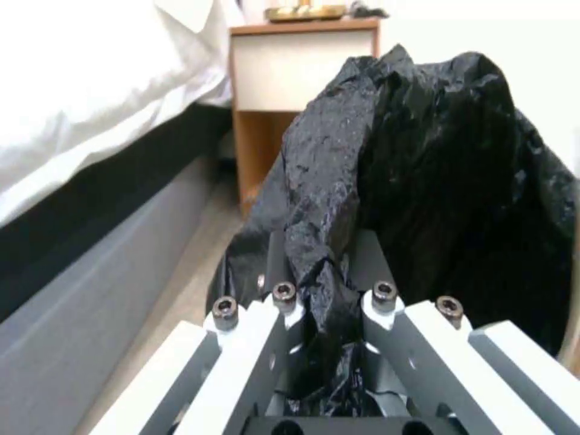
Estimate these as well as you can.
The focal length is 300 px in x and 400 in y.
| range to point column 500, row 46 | 90.3 centimetres |
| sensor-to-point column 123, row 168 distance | 56.1 centimetres |
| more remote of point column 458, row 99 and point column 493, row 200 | point column 493, row 200 |
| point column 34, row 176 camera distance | 37.3 centimetres |
